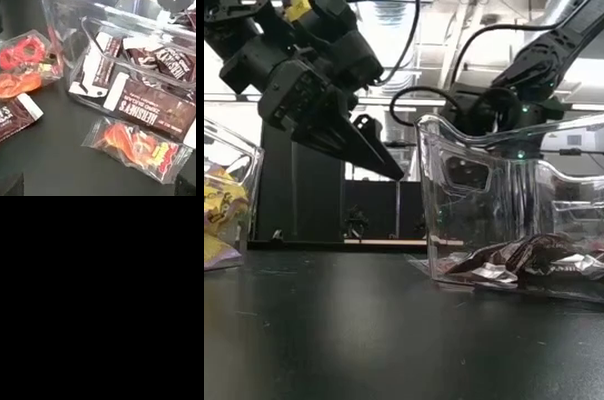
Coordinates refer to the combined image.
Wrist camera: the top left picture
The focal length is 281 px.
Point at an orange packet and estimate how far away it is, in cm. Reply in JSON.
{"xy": [138, 147], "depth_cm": 20.8}
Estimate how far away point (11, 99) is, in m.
0.24
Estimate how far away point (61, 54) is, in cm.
20.8
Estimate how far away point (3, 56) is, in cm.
25.2
